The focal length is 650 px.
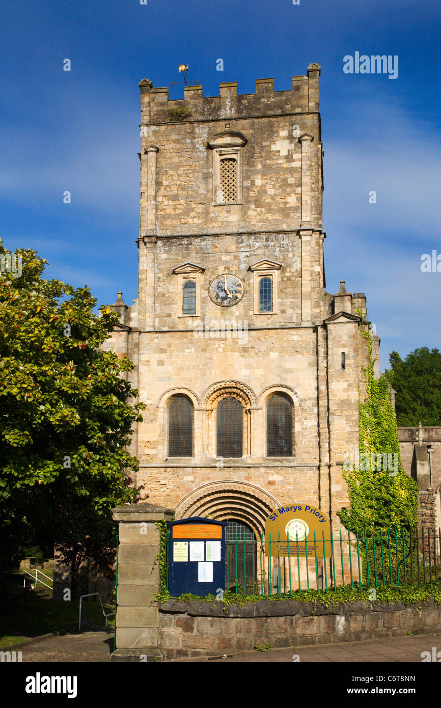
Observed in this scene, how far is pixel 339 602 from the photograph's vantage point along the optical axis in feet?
37.6

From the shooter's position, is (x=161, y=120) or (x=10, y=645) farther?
(x=161, y=120)

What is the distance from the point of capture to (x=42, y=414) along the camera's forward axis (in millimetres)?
14680

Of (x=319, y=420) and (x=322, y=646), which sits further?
(x=319, y=420)

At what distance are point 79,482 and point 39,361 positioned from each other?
10.4 ft

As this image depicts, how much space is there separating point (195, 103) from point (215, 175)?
3.16 metres

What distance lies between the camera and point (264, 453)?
73.9 ft

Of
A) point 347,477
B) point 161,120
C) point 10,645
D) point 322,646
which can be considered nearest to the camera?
point 322,646

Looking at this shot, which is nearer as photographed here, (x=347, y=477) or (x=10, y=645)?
(x=10, y=645)

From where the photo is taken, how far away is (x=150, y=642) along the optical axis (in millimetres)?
11062

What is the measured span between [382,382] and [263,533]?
21.7ft

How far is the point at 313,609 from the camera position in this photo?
11.3 meters

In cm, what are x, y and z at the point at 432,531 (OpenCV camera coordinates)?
(922, 771, 2848)

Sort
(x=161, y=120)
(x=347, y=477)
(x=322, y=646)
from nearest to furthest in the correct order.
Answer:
(x=322, y=646) → (x=347, y=477) → (x=161, y=120)

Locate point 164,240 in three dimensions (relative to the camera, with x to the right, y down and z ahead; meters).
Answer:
(-2.11, -4.27, 24.50)

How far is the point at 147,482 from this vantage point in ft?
74.7

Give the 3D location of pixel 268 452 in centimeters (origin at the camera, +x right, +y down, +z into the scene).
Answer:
(165, 340, 2266)

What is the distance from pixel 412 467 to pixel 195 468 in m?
14.5

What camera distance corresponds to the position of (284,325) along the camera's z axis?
2314 cm

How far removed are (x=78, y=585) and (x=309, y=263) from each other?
14.1m

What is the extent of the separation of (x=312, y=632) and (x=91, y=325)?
376 inches

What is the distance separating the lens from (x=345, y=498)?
2130 centimetres

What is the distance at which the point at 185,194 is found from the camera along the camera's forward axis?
2475 centimetres
